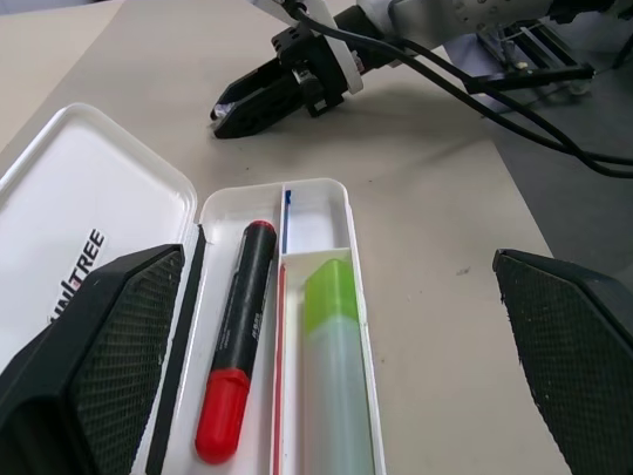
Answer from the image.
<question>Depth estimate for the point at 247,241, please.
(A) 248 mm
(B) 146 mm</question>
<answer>A</answer>
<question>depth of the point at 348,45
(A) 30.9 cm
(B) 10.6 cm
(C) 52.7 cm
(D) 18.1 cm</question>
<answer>A</answer>
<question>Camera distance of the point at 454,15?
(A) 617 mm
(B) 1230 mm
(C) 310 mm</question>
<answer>C</answer>
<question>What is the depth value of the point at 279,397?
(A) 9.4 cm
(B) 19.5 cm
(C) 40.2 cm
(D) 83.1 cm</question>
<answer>B</answer>
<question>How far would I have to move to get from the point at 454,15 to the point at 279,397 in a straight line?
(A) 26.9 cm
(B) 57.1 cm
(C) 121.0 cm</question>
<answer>A</answer>
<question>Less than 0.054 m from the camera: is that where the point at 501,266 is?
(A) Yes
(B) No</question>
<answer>B</answer>
